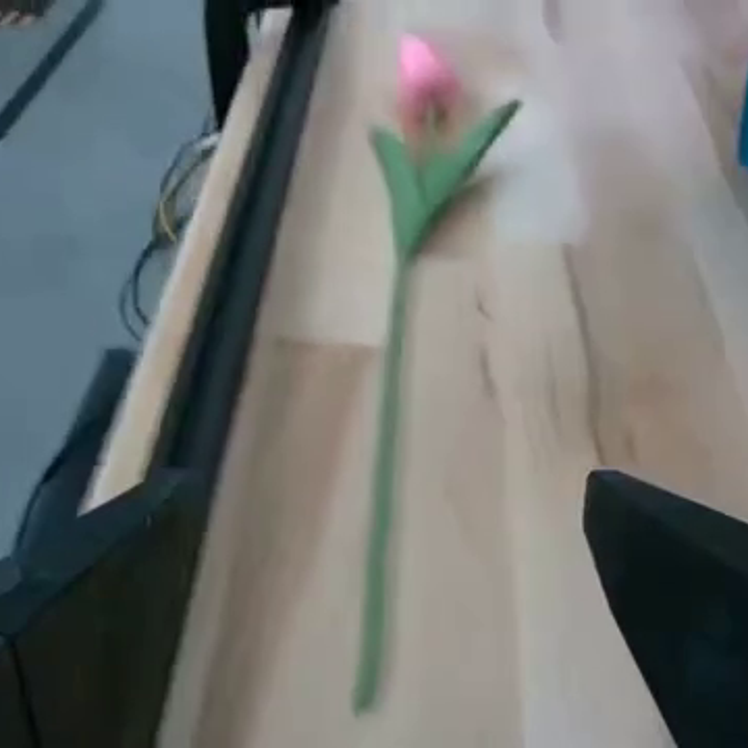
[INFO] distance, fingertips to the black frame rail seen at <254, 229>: 20.8 centimeters
